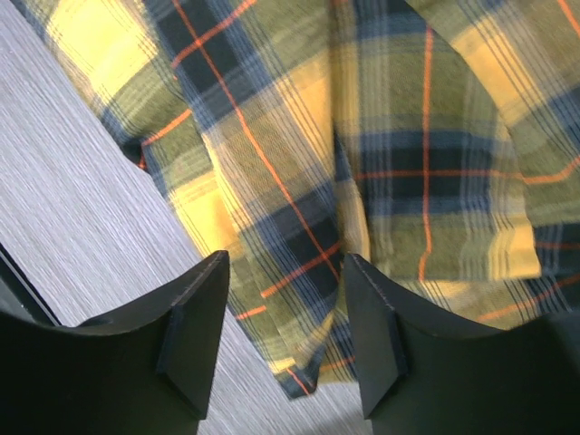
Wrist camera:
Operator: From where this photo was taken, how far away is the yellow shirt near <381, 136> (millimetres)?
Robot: I'd estimate 204 mm.
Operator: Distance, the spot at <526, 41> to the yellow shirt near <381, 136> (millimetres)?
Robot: Just about 85 mm.
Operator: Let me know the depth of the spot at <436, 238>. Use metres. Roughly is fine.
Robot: It's roughly 0.21 m from the lens.
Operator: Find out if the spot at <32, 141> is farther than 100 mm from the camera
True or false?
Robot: true
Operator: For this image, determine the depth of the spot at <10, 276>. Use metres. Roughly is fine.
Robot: Roughly 0.32 m from the viewpoint.
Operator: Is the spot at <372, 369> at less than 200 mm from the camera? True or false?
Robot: true
